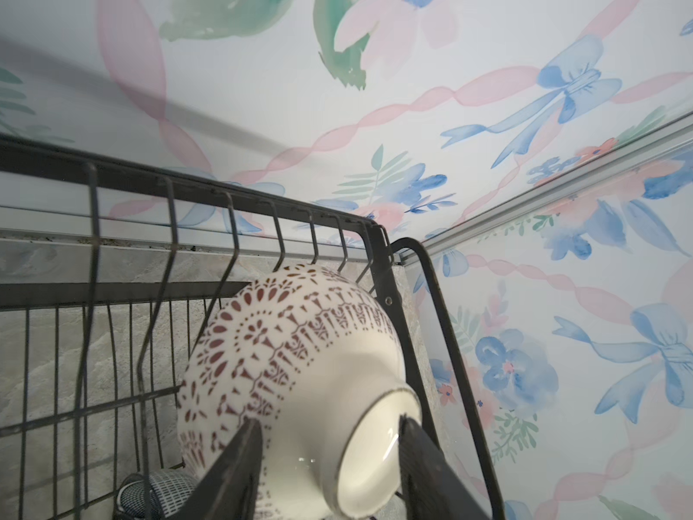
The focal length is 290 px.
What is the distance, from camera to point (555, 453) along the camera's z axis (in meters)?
0.54

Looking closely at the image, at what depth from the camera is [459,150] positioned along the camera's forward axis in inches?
15.57

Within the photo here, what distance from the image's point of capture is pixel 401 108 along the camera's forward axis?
0.977 feet

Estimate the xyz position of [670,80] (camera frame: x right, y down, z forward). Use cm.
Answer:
(38.3, -19.9, 36.9)

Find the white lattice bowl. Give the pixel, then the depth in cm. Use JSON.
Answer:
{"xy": [296, 352], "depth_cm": 9.8}

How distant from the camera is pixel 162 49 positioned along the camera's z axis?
7.36 inches

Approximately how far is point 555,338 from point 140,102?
26.97 inches

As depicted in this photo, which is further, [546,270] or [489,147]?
[546,270]

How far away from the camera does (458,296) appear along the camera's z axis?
679 mm

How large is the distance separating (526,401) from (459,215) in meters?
0.37

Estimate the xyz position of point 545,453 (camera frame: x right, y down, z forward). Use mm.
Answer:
(369, 337, 553)

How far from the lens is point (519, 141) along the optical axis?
1.357 ft

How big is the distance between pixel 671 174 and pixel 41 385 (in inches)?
32.14

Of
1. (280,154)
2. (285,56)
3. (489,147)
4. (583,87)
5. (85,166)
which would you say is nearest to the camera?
(85,166)

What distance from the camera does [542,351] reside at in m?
0.56

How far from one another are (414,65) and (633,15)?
0.20 m

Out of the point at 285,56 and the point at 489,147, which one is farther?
the point at 489,147

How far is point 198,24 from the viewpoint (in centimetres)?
18.0
